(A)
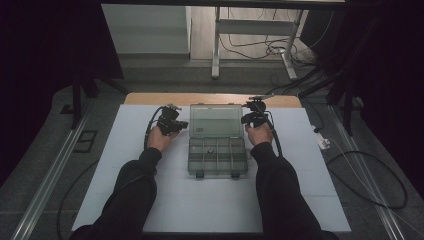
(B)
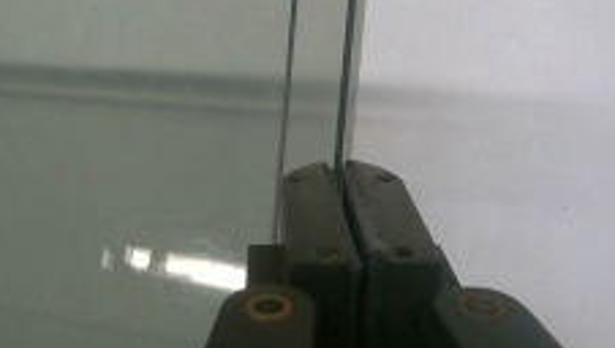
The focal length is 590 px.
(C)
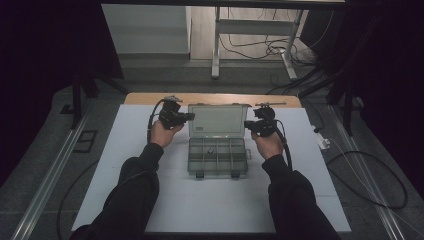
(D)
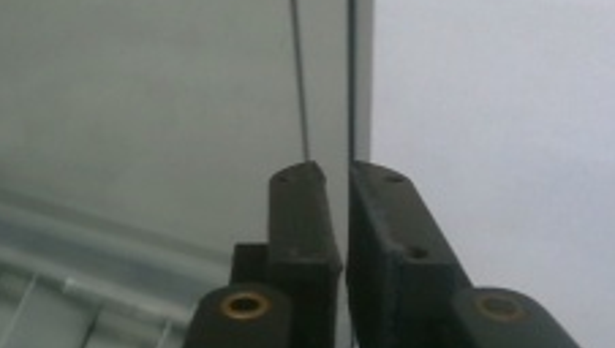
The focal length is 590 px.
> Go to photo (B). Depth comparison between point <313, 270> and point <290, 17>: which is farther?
point <290, 17>
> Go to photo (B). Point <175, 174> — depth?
~175 millimeters
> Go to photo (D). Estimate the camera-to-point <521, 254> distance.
~198 millimeters
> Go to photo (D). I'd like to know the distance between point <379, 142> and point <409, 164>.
~15 millimeters
